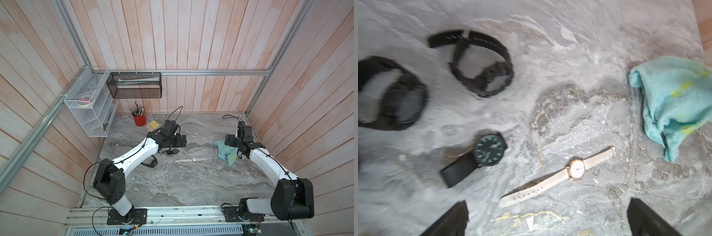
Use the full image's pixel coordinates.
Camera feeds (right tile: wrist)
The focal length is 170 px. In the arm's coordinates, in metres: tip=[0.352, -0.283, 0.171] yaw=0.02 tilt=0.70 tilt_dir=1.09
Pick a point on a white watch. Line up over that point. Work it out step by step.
White watch: at (576, 168)
Where the gripper would land: (507, 164)
Gap right in the picture: about 0.112 m
Gap up in the picture: about -0.012 m
Picture right, in the arm's axes = (cos(yaw), sin(yaw)) = (cos(0.02), sin(0.02)) = (1.000, 0.020)
Picture up, in the arm's axes = (-sin(yaw), cos(yaw)) = (-0.020, 1.000)
Move = gap right * picture right + gap up * picture up = 0.112 * (1.000, 0.020) + (-0.012) * (-0.020, 1.000) = (0.112, -0.010) m
New position = tip + move = (0.352, -0.283) + (0.112, -0.010) = (0.464, -0.293) m
Distance to move = sqrt(0.112^2 + (-0.010)^2) = 0.112 m
Already lined up (within 0.02 m)? 0.112 >= 0.02, so no
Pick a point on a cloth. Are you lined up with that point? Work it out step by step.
Cloth: at (676, 99)
Where the gripper would land: (507, 164)
Gap right in the picture: about 0.290 m
Gap up in the picture: about 0.099 m
Picture right, in the arm's axes = (cos(yaw), sin(yaw)) = (cos(0.02), sin(0.02)) = (1.000, 0.020)
Picture up, in the arm's axes = (-sin(yaw), cos(yaw)) = (-0.020, 1.000)
Move = gap right * picture right + gap up * picture up = 0.290 * (1.000, 0.020) + 0.099 * (-0.020, 1.000) = (0.288, 0.105) m
New position = tip + move = (0.352, -0.283) + (0.288, 0.105) = (0.640, -0.178) m
Distance to move = sqrt(0.288^2 + 0.105^2) = 0.307 m
Lined up (within 0.02 m)? 0.307 >= 0.02, so no
